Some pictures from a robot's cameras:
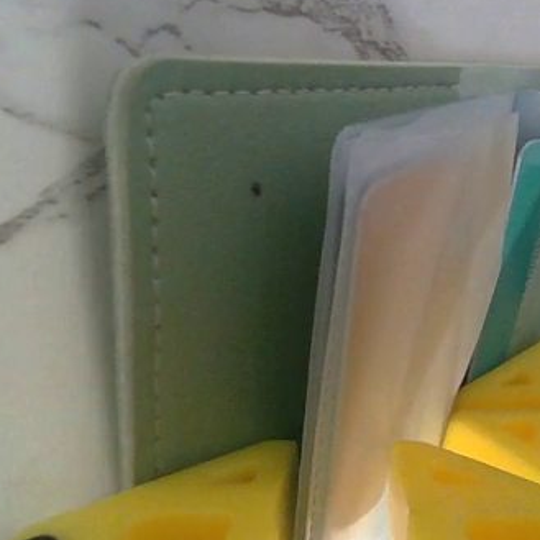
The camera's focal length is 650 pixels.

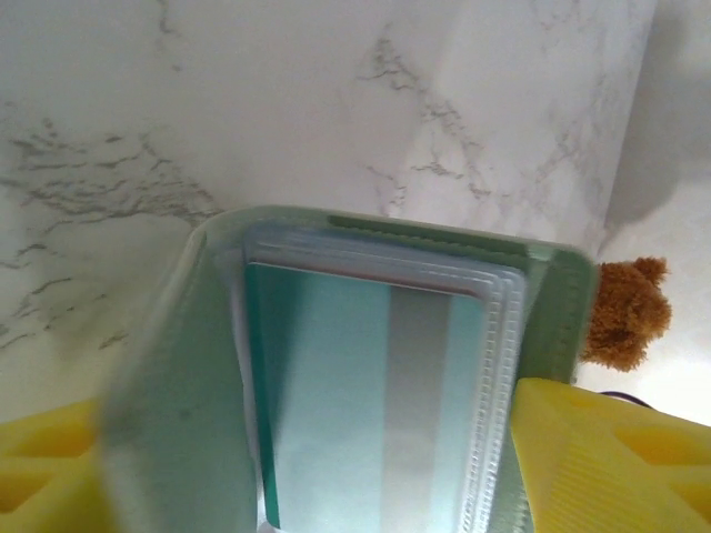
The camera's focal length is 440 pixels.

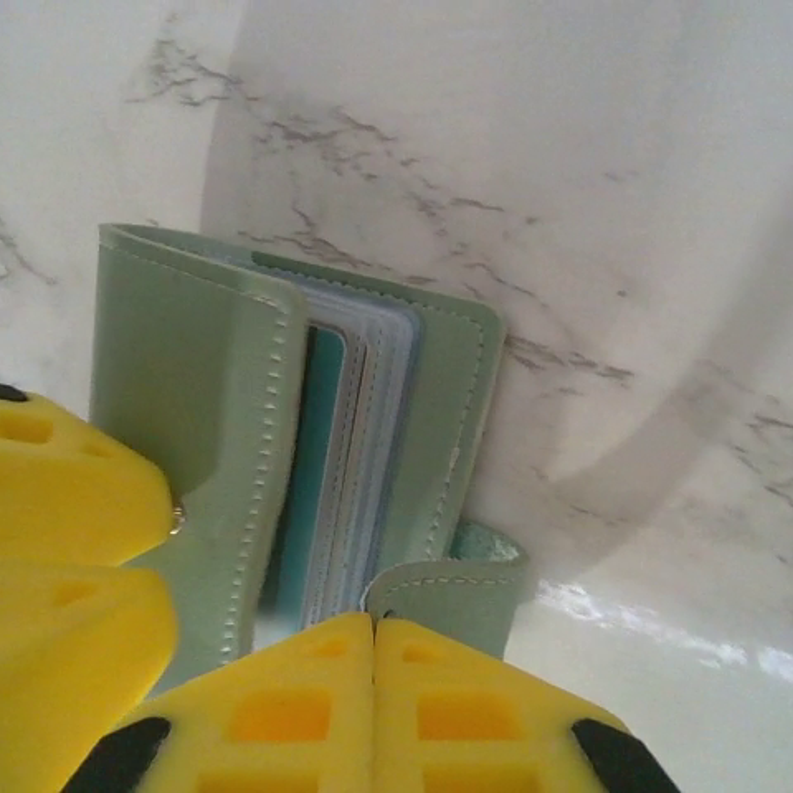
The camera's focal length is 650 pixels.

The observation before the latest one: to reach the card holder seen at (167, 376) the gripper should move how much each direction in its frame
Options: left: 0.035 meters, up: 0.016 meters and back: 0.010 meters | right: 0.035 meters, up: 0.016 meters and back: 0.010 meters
left: 0.035 meters, up: 0.016 meters and back: 0.010 meters

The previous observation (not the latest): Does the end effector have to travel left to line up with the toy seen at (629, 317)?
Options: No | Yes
No

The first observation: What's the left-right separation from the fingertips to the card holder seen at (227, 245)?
left: 0.015 meters

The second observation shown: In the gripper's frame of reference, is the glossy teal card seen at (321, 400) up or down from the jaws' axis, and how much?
down: 0.006 meters

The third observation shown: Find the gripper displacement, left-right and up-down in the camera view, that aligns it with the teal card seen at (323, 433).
left: 0.009 meters and up: 0.018 meters

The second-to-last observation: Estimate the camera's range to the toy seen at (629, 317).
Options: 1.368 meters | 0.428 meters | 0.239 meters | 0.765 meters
0.428 meters

